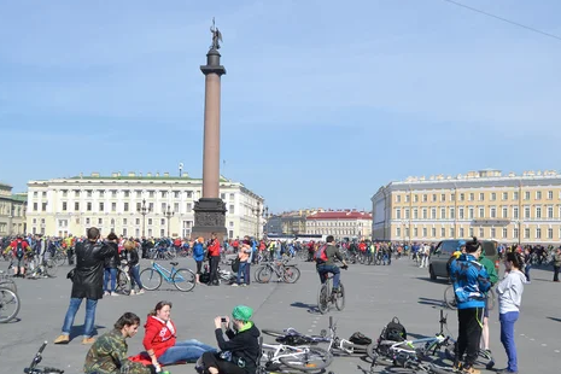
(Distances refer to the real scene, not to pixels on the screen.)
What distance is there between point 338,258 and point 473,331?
605 cm

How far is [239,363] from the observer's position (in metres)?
6.35

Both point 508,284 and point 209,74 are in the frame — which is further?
point 209,74

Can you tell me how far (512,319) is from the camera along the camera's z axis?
751 centimetres

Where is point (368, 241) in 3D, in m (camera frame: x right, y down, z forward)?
(6.25, 3.90, 44.68)

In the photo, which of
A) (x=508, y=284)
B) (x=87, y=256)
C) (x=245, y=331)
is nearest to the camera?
(x=245, y=331)

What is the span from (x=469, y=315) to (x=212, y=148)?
2755 centimetres

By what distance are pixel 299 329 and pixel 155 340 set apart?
12.7 feet

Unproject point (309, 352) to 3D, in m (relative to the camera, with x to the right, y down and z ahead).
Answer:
(0.34, 1.93, 7.30)

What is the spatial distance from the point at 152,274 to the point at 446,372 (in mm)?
12675

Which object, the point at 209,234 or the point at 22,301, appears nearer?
the point at 22,301

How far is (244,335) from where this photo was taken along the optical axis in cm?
640

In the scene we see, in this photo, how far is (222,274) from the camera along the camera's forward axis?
792 inches

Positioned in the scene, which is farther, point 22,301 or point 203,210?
point 203,210

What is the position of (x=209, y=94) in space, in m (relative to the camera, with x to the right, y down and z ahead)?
(-3.85, -4.99, 34.26)

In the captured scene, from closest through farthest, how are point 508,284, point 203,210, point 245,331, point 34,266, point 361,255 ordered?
point 245,331 < point 508,284 < point 34,266 < point 203,210 < point 361,255

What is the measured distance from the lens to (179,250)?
50385mm

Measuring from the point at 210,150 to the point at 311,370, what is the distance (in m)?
27.5

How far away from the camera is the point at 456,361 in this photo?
7.49m

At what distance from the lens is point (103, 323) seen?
1100 centimetres

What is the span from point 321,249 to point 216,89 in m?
22.5

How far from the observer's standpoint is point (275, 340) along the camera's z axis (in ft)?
29.3

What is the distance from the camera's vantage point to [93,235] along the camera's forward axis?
926 cm
